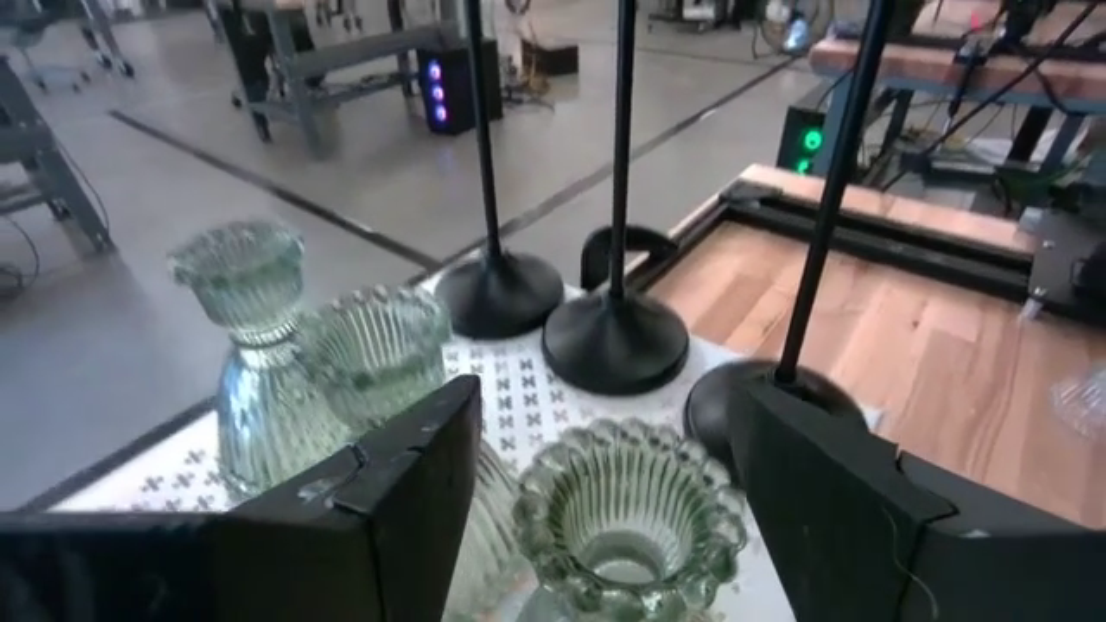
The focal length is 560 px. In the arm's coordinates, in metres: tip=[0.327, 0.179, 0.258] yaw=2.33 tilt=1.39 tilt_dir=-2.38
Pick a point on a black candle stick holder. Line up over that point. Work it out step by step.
Black candle stick holder: at (709, 399)
Going straight down, the gripper lands at: (605, 480)
Gap right in the picture ~ 0.051 m
Gap up in the picture ~ 0.099 m
Picture right, in the arm's axes = (cos(yaw), sin(yaw)) = (cos(2.33), sin(2.33)) = (-0.688, 0.725)
Picture up, in the arm's axes = (-sin(yaw), cos(yaw)) = (-0.725, -0.688)
Move = gap right * picture right + gap up * picture up = 0.051 * (-0.688, 0.725) + 0.099 * (-0.725, -0.688) = (-0.107, -0.031) m
Target = tip + move = (0.327, 0.179) + (-0.107, -0.031) = (0.220, 0.148) m
Length of the move = sqrt((-0.107)**2 + (-0.031)**2) = 0.111 m
Lined up before moving (within 0.02 m)? 0.111 >= 0.02, so no
